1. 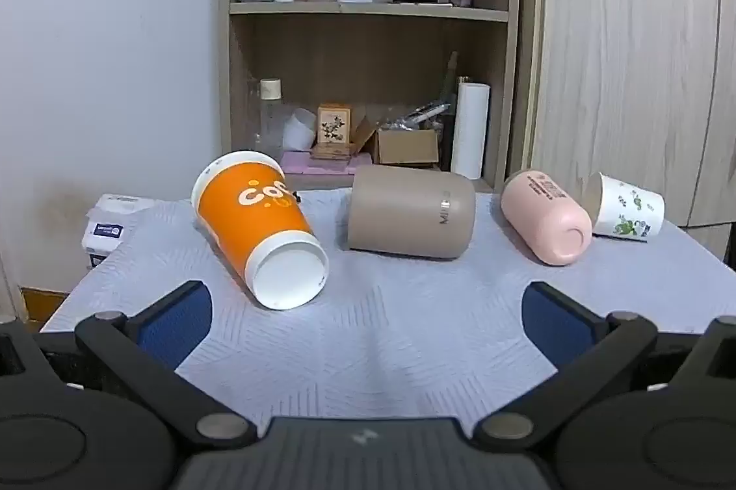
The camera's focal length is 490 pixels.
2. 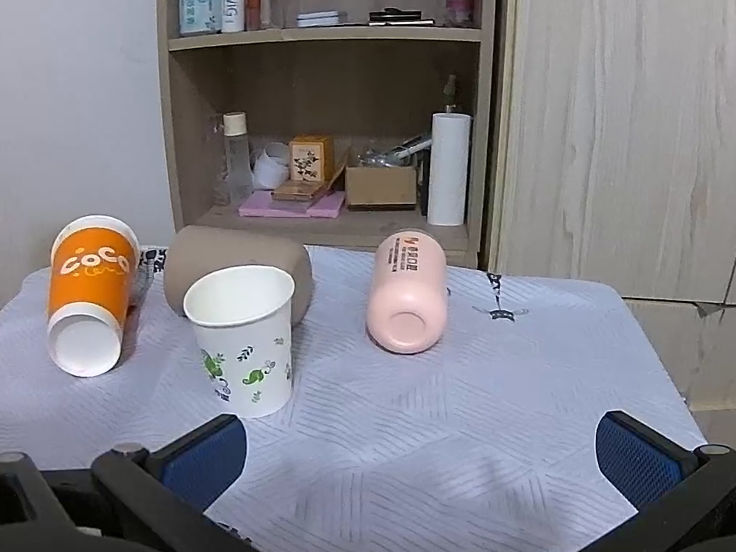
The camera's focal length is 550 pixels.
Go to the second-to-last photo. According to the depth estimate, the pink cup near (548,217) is 40.1 cm from the camera.
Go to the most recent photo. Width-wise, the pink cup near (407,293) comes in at 5.7 cm.
